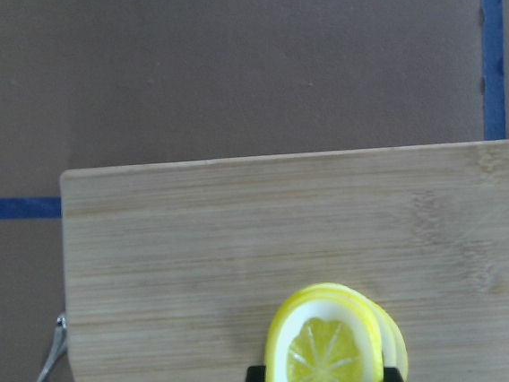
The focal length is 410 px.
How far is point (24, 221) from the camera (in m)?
0.20
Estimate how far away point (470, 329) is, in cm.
17.8
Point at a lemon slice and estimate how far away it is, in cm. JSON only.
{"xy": [323, 339], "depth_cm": 13.8}
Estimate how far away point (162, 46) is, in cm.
20.0
